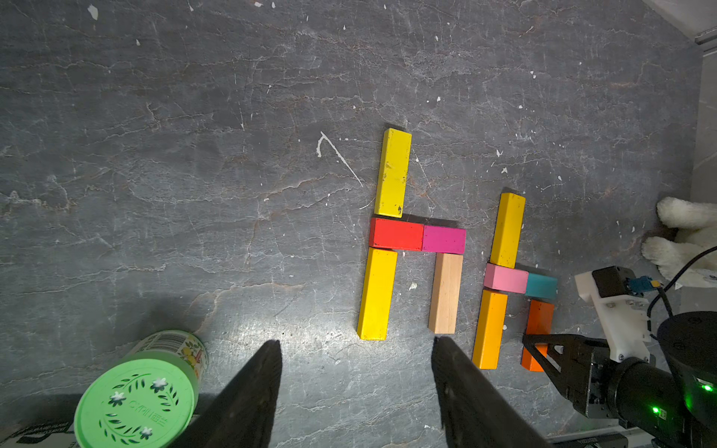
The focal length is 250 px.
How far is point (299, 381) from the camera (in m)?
0.255
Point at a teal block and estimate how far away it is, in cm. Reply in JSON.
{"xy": [541, 288], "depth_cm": 34.7}
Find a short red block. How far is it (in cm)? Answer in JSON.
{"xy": [392, 234], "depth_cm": 27.1}
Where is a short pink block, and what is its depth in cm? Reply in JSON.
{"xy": [504, 279], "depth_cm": 32.5}
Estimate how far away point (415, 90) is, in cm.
29.7
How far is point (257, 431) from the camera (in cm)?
7.8
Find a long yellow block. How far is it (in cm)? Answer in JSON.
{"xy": [372, 330], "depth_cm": 26.6}
